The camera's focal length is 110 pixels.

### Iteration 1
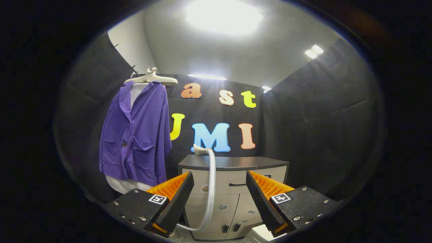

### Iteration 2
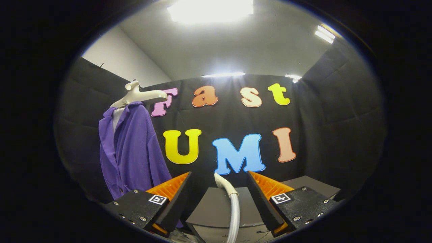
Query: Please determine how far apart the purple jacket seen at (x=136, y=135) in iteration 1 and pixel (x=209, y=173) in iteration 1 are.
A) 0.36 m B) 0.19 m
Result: A
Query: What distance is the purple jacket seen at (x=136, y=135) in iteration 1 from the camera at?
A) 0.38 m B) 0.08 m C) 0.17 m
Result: A
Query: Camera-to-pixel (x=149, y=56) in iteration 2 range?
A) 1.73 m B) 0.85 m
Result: A
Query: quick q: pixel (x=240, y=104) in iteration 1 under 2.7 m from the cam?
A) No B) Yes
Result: B
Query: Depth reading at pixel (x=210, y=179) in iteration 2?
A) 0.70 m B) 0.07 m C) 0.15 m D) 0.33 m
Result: A
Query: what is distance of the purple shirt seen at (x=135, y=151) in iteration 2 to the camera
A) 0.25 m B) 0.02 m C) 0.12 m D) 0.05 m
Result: A
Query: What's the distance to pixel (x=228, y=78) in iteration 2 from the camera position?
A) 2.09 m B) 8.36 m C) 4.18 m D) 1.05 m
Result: D
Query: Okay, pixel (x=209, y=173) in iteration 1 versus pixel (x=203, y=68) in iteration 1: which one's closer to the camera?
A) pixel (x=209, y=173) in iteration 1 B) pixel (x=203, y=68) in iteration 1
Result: A
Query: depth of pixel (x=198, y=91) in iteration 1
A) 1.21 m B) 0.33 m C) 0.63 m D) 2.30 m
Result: A
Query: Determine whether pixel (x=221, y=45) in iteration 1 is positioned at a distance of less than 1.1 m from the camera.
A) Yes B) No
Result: B
